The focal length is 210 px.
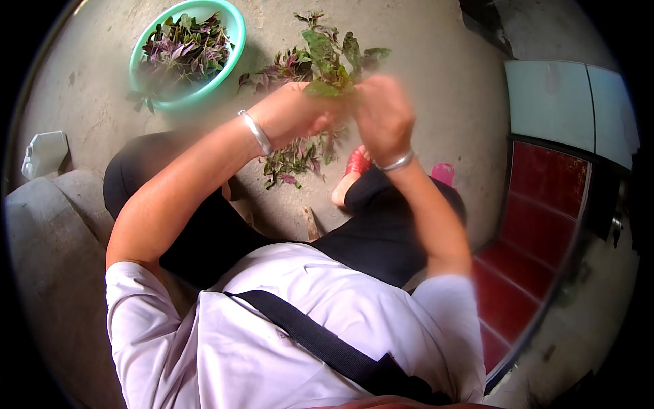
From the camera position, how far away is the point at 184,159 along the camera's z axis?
16.8 cm

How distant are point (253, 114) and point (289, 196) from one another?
509 millimetres

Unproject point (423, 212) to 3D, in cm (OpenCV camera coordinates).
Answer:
(14.2, 1.5, 28.2)

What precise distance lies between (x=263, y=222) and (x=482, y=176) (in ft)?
4.087

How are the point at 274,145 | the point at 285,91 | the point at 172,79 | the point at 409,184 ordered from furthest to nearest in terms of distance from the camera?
the point at 172,79 > the point at 409,184 > the point at 274,145 > the point at 285,91

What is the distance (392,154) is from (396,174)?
0.033m

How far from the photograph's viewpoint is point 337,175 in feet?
2.388

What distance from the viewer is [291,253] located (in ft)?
1.055

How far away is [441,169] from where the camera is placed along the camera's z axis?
32.93 inches

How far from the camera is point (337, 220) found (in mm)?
764

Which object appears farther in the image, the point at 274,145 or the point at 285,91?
the point at 274,145

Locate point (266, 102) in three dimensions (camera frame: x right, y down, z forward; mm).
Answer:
(-58, -98, 185)

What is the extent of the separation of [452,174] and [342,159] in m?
0.564

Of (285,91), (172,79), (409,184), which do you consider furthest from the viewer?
(172,79)

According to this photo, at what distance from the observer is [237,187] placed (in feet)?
2.026

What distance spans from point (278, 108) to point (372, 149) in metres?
0.130

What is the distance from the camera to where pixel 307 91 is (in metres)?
0.187

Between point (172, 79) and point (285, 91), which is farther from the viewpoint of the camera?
point (172, 79)

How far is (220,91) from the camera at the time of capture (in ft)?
1.666

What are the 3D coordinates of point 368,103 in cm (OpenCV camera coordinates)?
(5.0, -11.5, 22.3)

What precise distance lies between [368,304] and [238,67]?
0.679m

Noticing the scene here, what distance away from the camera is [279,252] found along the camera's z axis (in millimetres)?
326
